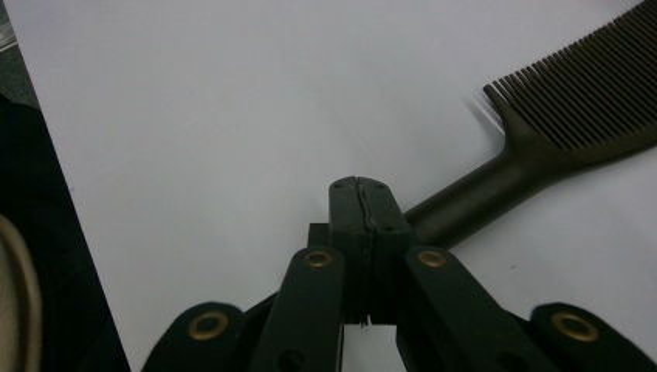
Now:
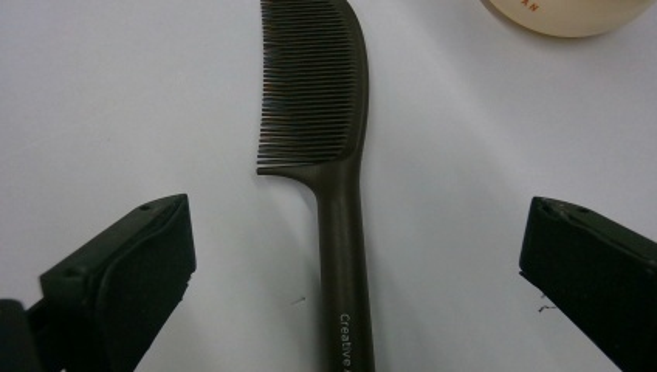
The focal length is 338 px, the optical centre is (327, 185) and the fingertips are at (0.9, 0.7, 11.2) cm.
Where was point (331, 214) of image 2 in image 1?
[498, 172]
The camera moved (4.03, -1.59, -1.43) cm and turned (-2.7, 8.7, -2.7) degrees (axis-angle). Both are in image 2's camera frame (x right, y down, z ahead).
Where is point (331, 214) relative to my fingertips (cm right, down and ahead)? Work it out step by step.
Match in image 1: (498, 172)
Lens distortion: small
With the camera's turn undone = (498, 172) rotated by (2.7, -8.7, 2.7) degrees = (439, 164)
Shift in x = 439 − 331 = 108 px
Pixels from centre = 439 − 327 = 112 px
Depth = (focal length × move right − pixels from centre × move ahead) / shift = (338 × 4.03 − 112 × (-1.43)) / 108 = (1362.14 − (-160.16)) / 108 = 1522.3 / 108 = 14.1 cm
Right of the camera = (x − centre x) × depth / focal length = (331 − 327) × 14.1 / 338 = 0.2 cm
Down from the camera = (y − centre y) × depth / focal length = (214 − 185) × 14.1 / 338 = 1.2 cm
From the fingertips = (right, down, depth) − fingertips = (0.2, 1.2, 14.1) − (0.9, 0.7, 11.2) = (-0.7, 0.5, 2.9) cm
Between the fingers? no
